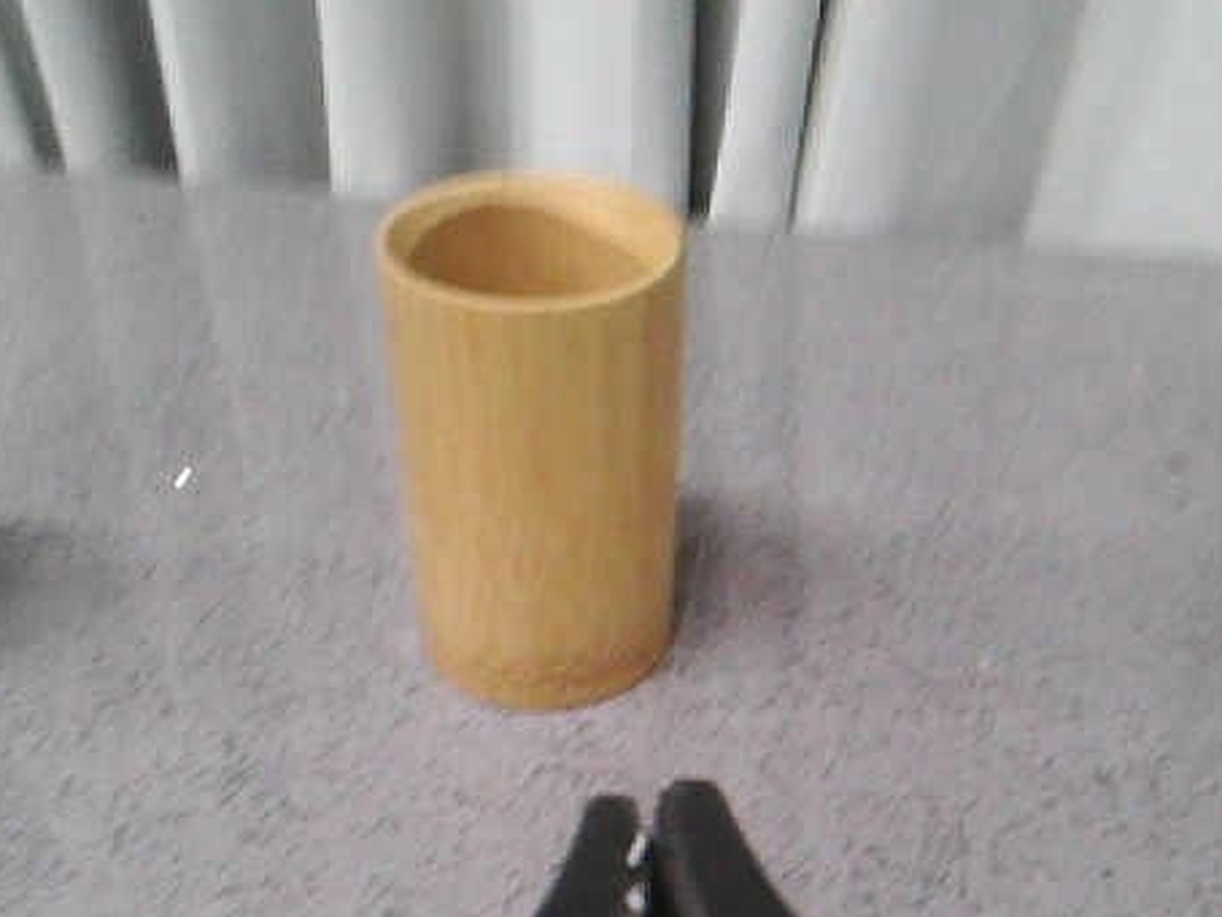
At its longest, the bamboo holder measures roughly 0.150 m.
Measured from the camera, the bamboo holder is 0.328 m away.
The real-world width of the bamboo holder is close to 0.076 m.
